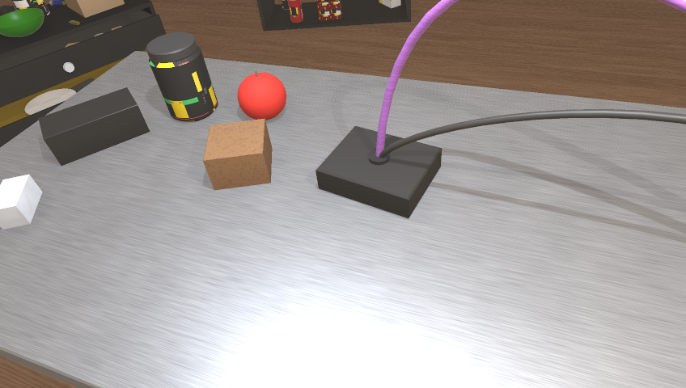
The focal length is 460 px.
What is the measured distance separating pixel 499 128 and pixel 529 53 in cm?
159.4

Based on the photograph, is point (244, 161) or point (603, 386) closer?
point (603, 386)

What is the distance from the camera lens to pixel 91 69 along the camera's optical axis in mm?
1346

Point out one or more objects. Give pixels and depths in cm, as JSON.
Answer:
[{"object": "box", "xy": [239, 154], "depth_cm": 55.8}, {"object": "block", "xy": [18, 201], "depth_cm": 56.2}, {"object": "jar", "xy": [182, 76], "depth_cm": 65.6}]

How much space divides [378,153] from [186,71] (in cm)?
31.3

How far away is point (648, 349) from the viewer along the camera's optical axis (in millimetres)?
392

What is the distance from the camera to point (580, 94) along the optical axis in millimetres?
1752

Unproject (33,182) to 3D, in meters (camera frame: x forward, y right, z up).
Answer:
(0.605, -0.408, 0.015)

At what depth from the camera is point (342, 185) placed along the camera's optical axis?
54.5cm

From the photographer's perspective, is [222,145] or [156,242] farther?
[222,145]

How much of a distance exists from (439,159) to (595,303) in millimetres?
232

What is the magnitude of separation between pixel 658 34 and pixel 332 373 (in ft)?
7.620

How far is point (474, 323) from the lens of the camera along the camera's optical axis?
42.4 centimetres

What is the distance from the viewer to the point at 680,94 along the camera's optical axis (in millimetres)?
1694

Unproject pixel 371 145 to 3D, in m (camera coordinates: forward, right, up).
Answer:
(0.575, 0.036, 0.060)

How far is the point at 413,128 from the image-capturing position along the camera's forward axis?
651mm

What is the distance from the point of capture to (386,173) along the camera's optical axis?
0.535 metres

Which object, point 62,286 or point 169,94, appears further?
point 169,94
